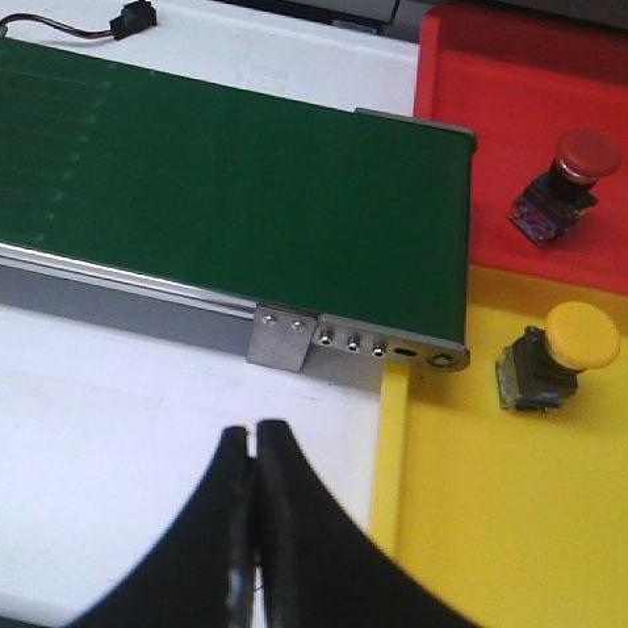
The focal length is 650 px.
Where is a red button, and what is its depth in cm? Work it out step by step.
Position in the image: (581, 160)
Endpoints: (556, 156), (620, 156)
Span in pixels = 620 - 556 = 64 px
Real span ≈ 3.7 cm
Depth = focal length × real span / span in pixels = 650 × 3.7 / 64 = 37.6 cm
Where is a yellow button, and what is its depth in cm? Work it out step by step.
Position in the image: (576, 338)
Endpoints: (545, 336), (619, 336)
Span in pixels = 619 - 545 = 74 px
Real span ≈ 3.7 cm
Depth = focal length × real span / span in pixels = 650 × 3.7 / 74 = 32.5 cm
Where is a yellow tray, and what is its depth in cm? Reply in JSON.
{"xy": [541, 522], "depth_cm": 35.8}
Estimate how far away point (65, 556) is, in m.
0.332
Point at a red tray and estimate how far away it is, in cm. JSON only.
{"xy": [516, 76], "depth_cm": 54.1}
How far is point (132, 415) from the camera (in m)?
0.372
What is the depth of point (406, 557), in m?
0.343
